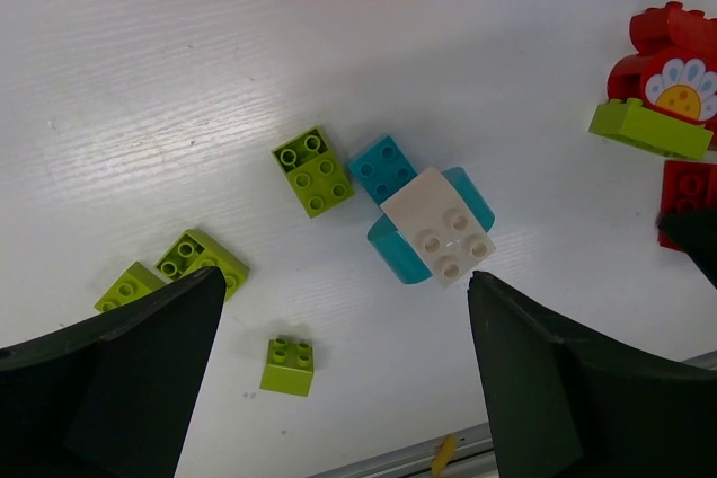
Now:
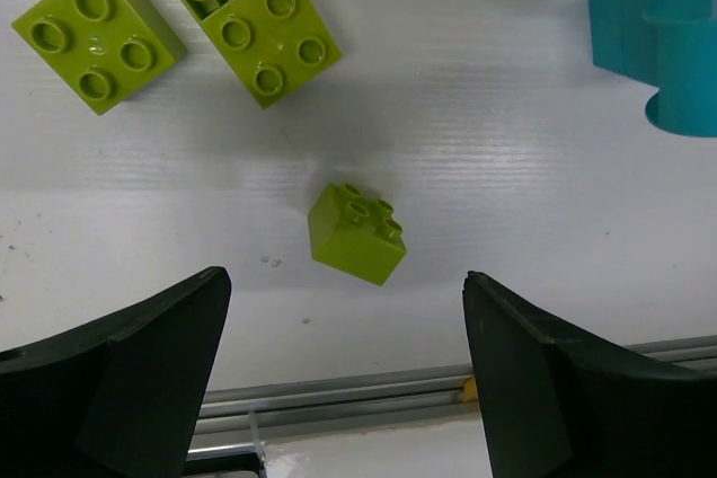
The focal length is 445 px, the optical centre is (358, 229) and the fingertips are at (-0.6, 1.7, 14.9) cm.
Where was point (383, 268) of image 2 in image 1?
[304, 385]
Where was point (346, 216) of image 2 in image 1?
[272, 359]
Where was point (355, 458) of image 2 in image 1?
out of view
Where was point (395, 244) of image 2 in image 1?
[305, 369]
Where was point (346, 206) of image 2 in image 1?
[272, 354]
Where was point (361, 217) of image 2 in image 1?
[282, 358]
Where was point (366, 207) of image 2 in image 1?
[287, 351]
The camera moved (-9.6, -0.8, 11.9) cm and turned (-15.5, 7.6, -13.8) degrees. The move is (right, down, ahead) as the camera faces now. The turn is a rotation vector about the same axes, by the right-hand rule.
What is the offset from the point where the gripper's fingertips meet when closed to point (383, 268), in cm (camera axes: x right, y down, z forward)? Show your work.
Same point in image 1: (304, 385)
Lens distortion: small
Without the rotation = (304, 385) rotated by (15.5, -7.6, 13.8) degrees = (226, 239)
Parallax in x = 226 - 383 = -157 px
Pixels from centre = 226 - 358 = -132 px
Depth = (focal length * move right - pixels from centre * move ahead) / parallax = (445 * (-9.6) - (-132) * 11.9) / (-157) = (-4272 - (-1570.8)) / (-157) = -2701.2 / (-157) = 17.2 cm
Right of the camera = (x - centre x) * depth / focal length = (383 - 358) * 17.2 / 445 = 1.0 cm
Down from the camera = (y - centre y) * depth / focal length = (268 - 229) * 17.2 / 445 = 1.5 cm
From the fingertips = (right, down, depth) - fingertips = (1.0, 1.5, 17.2) - (-0.6, 1.7, 14.9) = (1.6, -0.2, 2.3) cm
Between the fingers? no
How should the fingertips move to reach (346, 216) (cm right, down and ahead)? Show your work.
Same point in image 1: (272, 359)
Lens distortion: small
Without the rotation = (272, 359) rotated by (15.5, -7.6, 13.8) degrees = (199, 207)
Parallax in x = 199 - 346 = -147 px
Pixels from centre = 199 - 358 = -159 px
Depth = (focal length * move right - pixels from centre * move ahead) / parallax = (445 * (-9.6) - (-159) * 11.9) / (-147) = (-4272 - (-1892.1)) / (-147) = -2379.9 / (-147) = 16.2 cm
Right of the camera = (x - centre x) * depth / focal length = (346 - 358) * 16.2 / 445 = -0.4 cm
Down from the camera = (y - centre y) * depth / focal length = (216 - 229) * 16.2 / 445 = -0.5 cm
From the fingertips = (right, down, depth) - fingertips = (-0.4, -0.5, 16.2) - (-0.6, 1.7, 14.9) = (0.2, -2.2, 1.3) cm
Between the fingers? no
